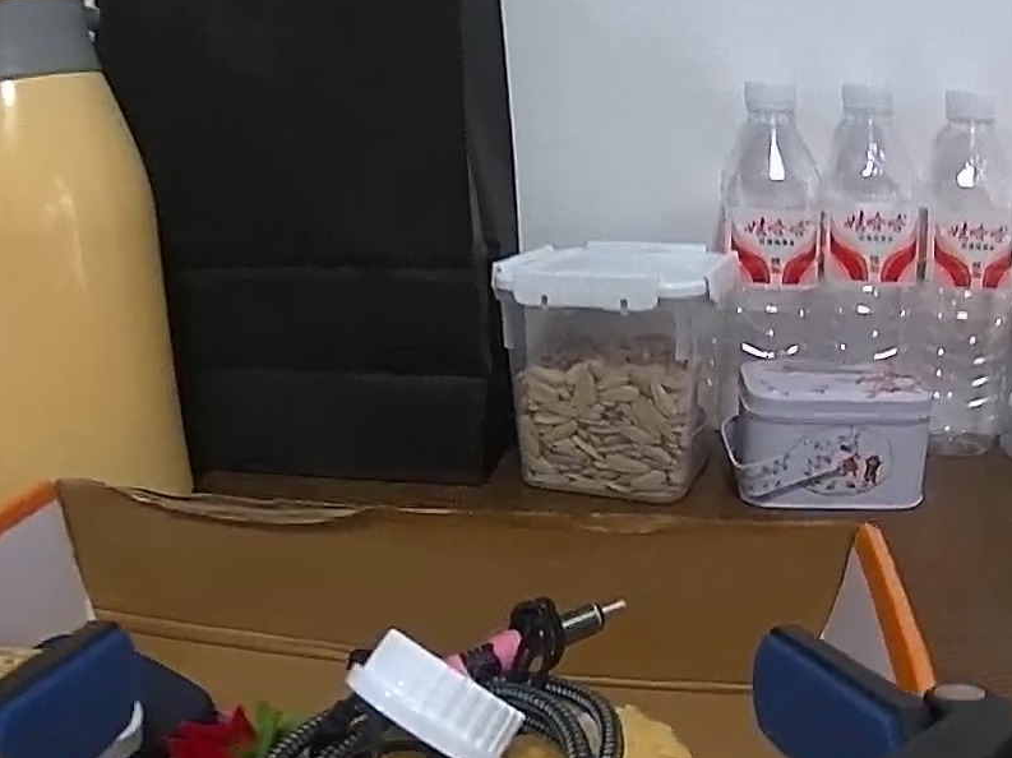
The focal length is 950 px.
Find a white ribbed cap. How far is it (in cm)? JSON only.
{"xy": [400, 680], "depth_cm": 19.8}
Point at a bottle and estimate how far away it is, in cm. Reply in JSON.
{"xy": [974, 197], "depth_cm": 49.6}
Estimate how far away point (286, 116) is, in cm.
52.8
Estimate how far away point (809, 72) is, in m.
0.541
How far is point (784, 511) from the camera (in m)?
0.485
